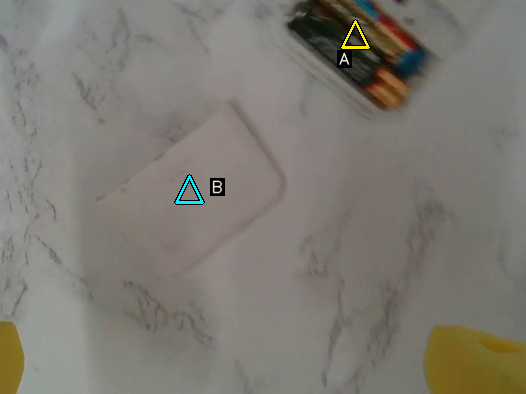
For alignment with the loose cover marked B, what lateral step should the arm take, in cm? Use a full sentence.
The arm's lateral step to align the jaws with the loose cover marked B is 1.2 cm left.
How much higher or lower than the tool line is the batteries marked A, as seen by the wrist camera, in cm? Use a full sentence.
In the wrist view, the vertical jog that puts the tool tip in line with the batteries marked A is 5.9 cm up.
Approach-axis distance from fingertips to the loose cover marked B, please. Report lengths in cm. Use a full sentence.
In the pointing direction, the distance still to close between the jaws and the loose cover marked B is 6.0 cm.
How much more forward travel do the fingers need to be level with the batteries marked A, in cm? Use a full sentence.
Along the tool axis, the batteries marked A sits beyond the tool tip by 6.7 cm.
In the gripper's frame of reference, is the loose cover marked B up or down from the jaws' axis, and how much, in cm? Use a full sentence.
From the hand camera's perspective, the loose cover marked B is offset from the gripper centerline by 0.9 cm up.
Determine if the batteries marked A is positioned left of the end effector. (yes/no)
No.
